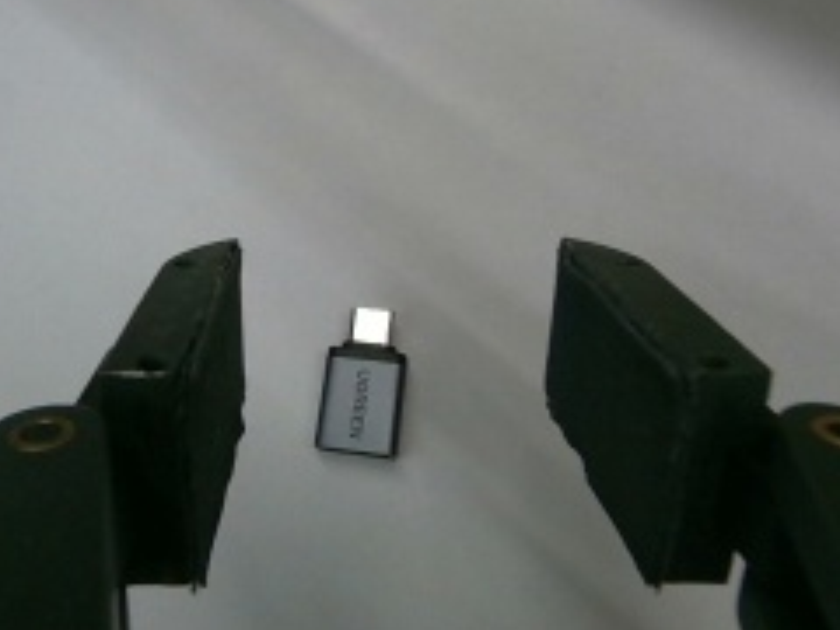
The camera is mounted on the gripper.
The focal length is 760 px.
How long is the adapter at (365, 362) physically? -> Somewhere around 0.026 metres.
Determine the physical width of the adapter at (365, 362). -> It's about 0.013 metres across.
